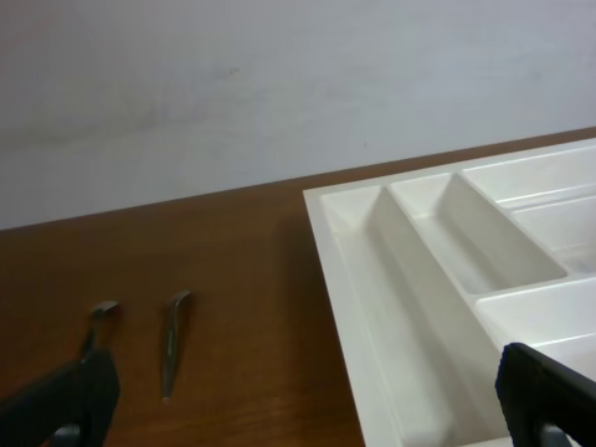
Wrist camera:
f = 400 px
1. For this image, determine the depth of the surface at (x=350, y=108). Measure in meters. Digits only.
0.574
2. Tell me the distance from the viewpoint to the surface at (x=381, y=154). Measure in meters. Digits only.
0.610
3. What's nearer the camera in this picture, the surface at (x=240, y=87) or the surface at (x=312, y=292)?
surface at (x=312, y=292)
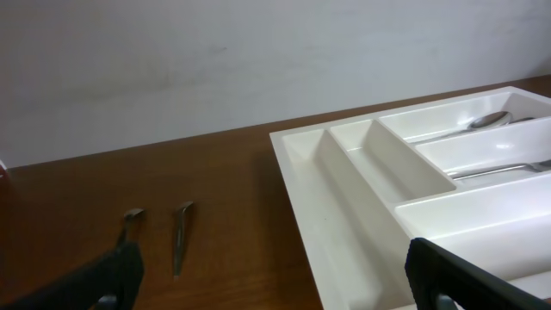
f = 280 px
4. For this image, determine the depth of the surface at (x=464, y=216). Measure in meters. Digits only.
0.285
5. Tell me the distance from the viewpoint to the surface at (x=178, y=160). Measure in meters. Digits only.
0.519
6. What's nearer the camera in this picture, the surface at (x=368, y=135) or the surface at (x=294, y=249)?
surface at (x=294, y=249)
